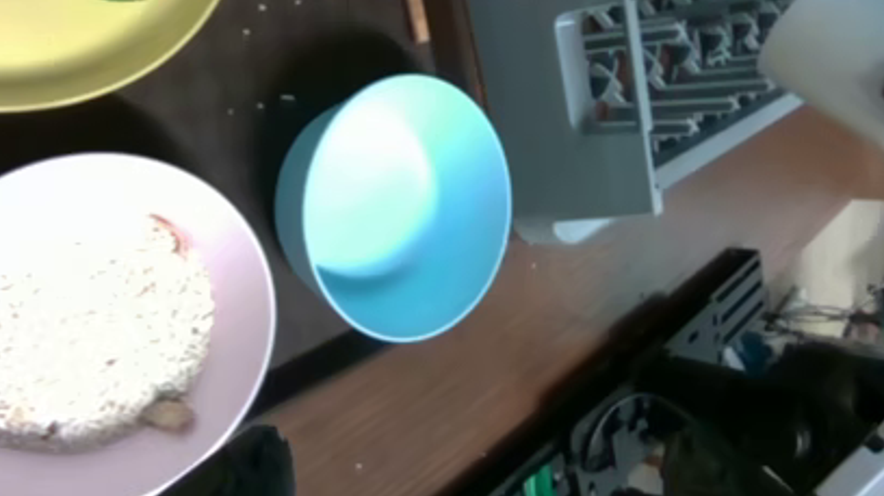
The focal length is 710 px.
**Question:** Could you estimate how far the light blue bowl at pixel column 395, row 202 is from the fingertips of the gripper? Give it in millimetres. Roughly is fine. Digits only.
**Answer:** 271

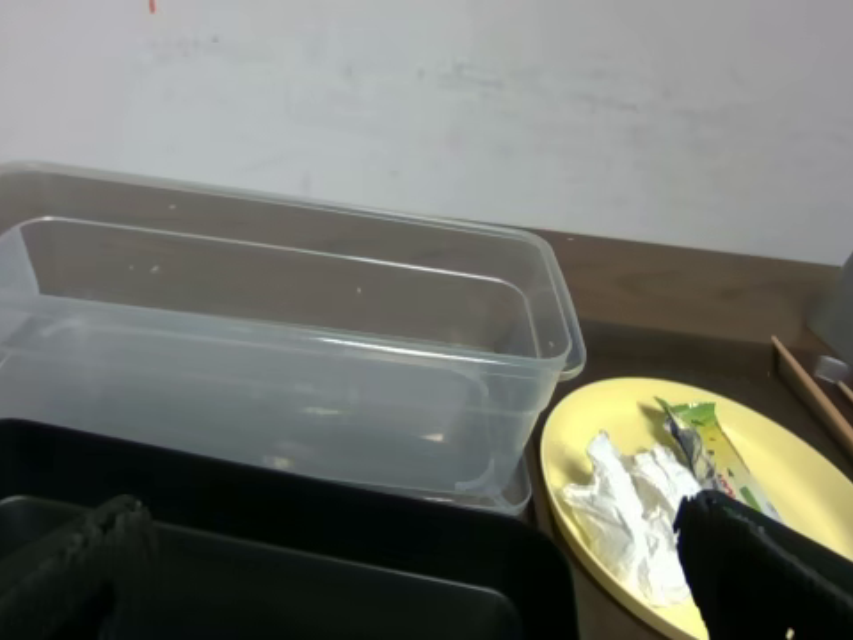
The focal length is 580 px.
**Question:** Could you estimate how far the yellow plate at pixel column 825, row 509 is from the fingertips of the gripper? Give it in millimetres. Roughly is fine. Digits only.
**Answer:** 335

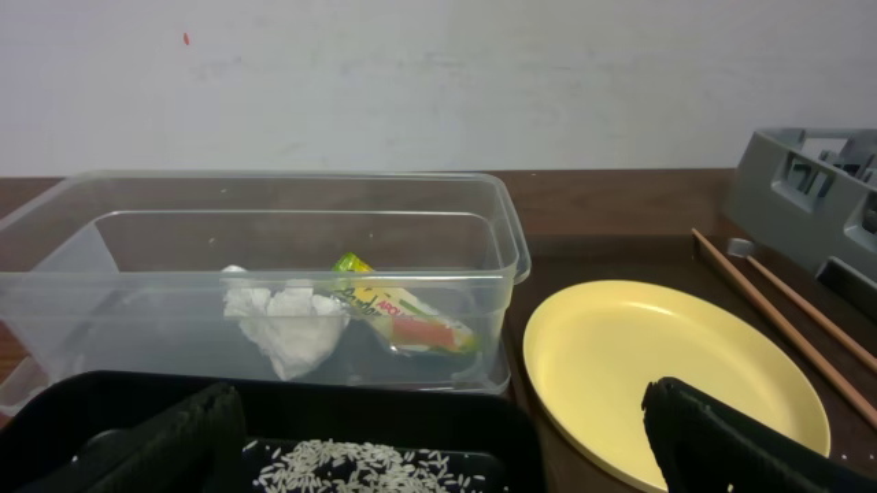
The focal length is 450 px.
**Question:** Could you estimate how far the snack wrapper at pixel column 406, row 321 is from the fingertips of the gripper? Give it in millimetres. Roughly is fine. Digits only.
**Answer:** 167

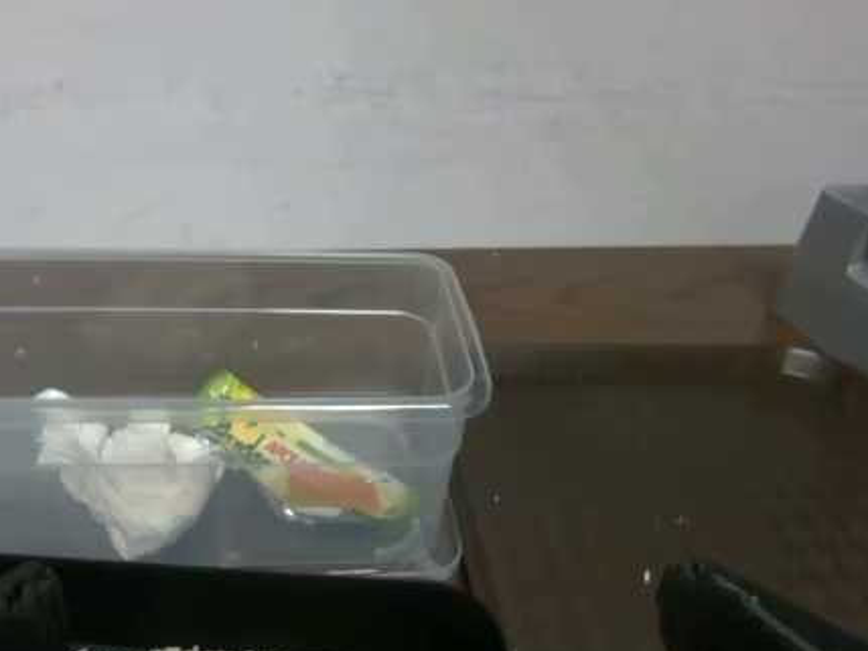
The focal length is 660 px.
**Question:** Could you estimate how far the white tissue at pixel column 140, row 473 is from the fingertips of the gripper? Give it in millimetres. Roughly is fine. Digits only.
**Answer:** 184

